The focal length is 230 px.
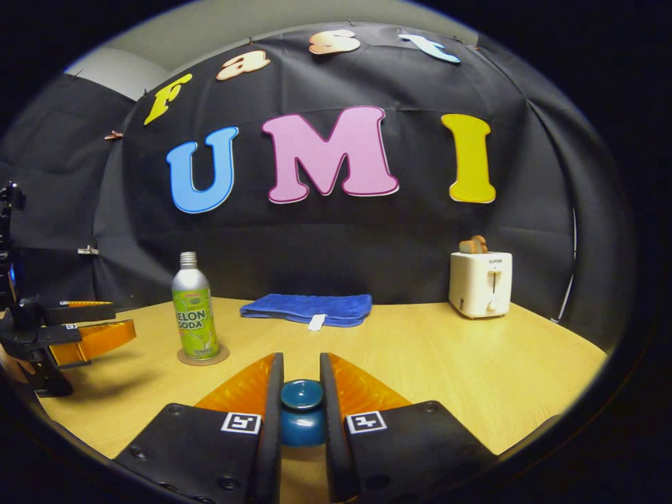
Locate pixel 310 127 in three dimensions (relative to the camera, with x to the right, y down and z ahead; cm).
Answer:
(-6.0, -42.1, 57.4)

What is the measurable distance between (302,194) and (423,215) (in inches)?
14.16

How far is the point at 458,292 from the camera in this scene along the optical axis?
0.547 meters

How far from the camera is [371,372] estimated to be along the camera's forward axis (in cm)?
29.9

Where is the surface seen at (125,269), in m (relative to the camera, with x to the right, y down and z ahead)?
(-0.950, 0.087, 0.686)

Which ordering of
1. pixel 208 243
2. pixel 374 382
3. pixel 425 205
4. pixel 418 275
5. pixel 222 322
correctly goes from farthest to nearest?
pixel 208 243 > pixel 418 275 > pixel 425 205 > pixel 222 322 > pixel 374 382

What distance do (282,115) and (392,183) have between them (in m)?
0.415

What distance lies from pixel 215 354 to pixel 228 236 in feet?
1.642

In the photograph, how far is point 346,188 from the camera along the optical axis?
61.7 cm

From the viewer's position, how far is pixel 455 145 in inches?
20.83

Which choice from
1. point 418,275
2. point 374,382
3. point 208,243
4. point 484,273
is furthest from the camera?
point 208,243

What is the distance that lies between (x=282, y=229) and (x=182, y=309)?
447 millimetres

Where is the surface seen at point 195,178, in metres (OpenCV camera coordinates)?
(-0.491, -0.308, 0.652)

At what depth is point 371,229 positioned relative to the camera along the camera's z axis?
0.643 meters

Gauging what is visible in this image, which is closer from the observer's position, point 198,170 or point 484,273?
point 484,273

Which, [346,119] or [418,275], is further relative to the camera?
[418,275]

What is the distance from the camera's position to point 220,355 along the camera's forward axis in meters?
0.320

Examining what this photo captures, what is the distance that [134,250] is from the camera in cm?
73.1

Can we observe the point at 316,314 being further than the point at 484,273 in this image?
Yes

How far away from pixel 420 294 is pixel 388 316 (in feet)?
0.512

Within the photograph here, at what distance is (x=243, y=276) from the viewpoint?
0.740 m

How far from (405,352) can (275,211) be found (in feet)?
1.833

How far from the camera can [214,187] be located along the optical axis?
654 mm
